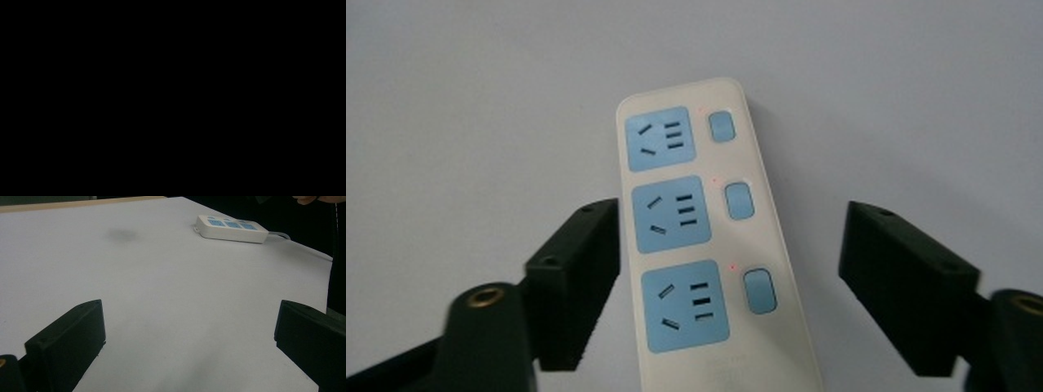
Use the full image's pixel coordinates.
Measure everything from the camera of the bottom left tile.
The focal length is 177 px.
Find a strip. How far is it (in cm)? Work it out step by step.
Pixel: (232, 229)
Edge pixels: (195, 225), (268, 232)
Span in the image = sqrt((268 - 195)^2 + (232 - 225)^2) = 73 px
Physical span: about 17.5 cm
Depth = focal length * physical span / span in the image = 177 * 17.5 / 73 = 42.4 cm
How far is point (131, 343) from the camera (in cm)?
16.7
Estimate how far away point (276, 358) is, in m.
0.184
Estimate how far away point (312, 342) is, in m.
0.071
